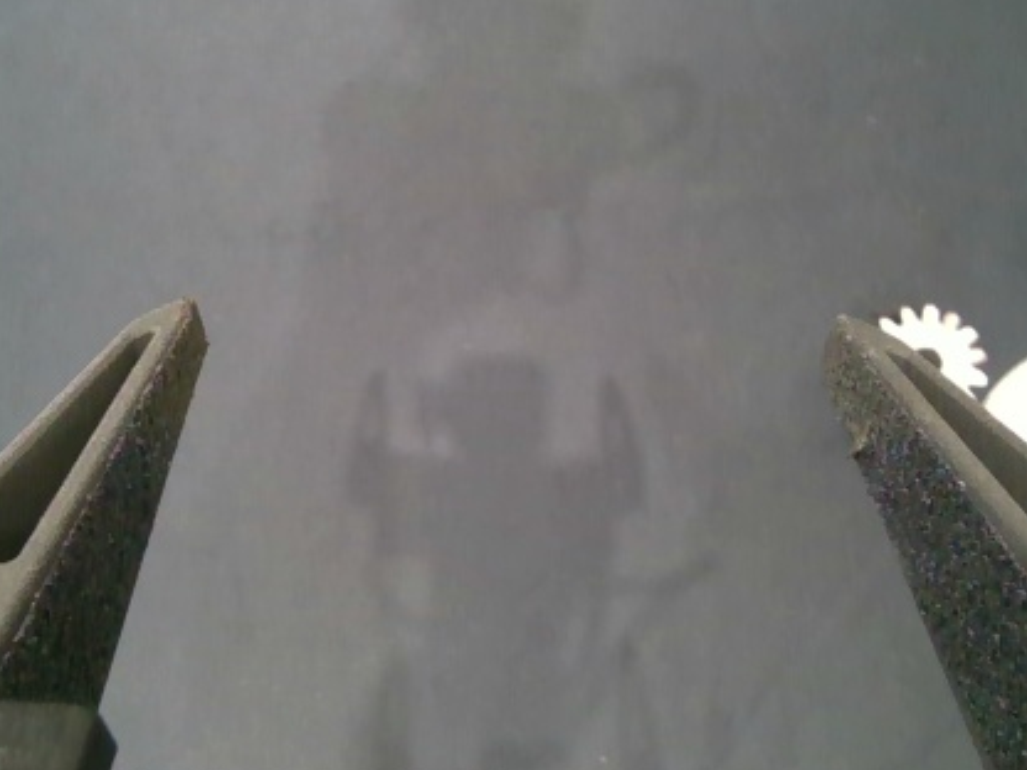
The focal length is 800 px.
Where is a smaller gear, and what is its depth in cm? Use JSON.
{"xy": [931, 331], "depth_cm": 36.2}
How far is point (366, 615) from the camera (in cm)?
38.1
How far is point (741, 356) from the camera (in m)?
0.37
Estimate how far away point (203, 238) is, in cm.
38.1
